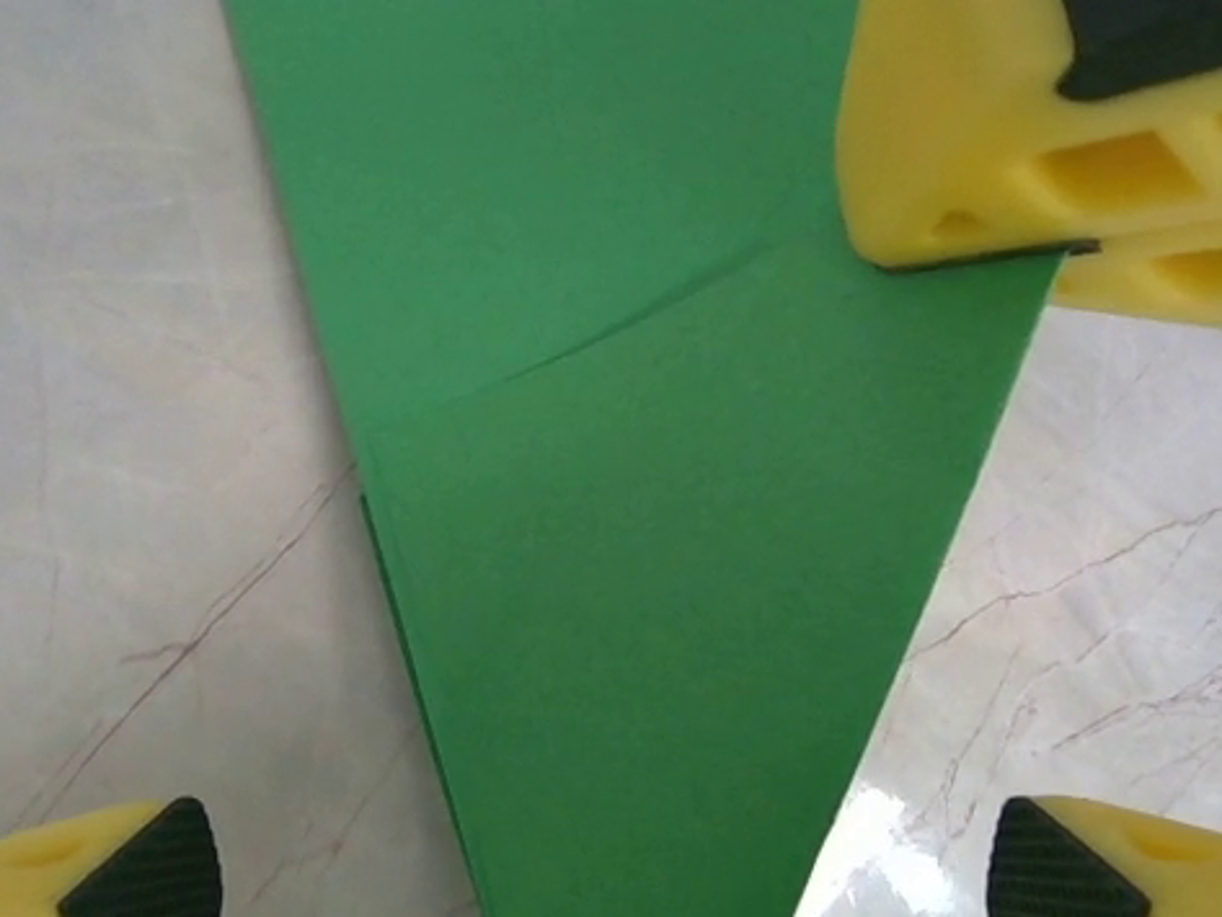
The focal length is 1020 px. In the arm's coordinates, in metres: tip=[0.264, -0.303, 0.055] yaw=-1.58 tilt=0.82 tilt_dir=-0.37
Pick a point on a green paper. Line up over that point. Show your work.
Green paper: at (489, 78)
Going straight down, the gripper lands at: (524, 841)
Gap right in the picture: about -0.008 m
Gap up in the picture: about 0.099 m
Picture right, in the arm's axes = (cos(yaw), sin(yaw)) = (cos(-1.58), sin(-1.58)) = (-0.009, -1.000)
Picture up, in the arm's axes = (-sin(yaw), cos(yaw)) = (1.000, -0.009)
Move = gap right * picture right + gap up * picture up = -0.008 * (-0.009, -1.000) + 0.099 * (1.000, -0.009) = (0.099, 0.007) m
Target = tip + move = (0.264, -0.303) + (0.099, 0.007) = (0.363, -0.296) m
Length of the move = sqrt(0.099^2 + 0.007^2) = 0.099 m
Lined up before the move (within 0.02 m)? 0.099 >= 0.02, so no
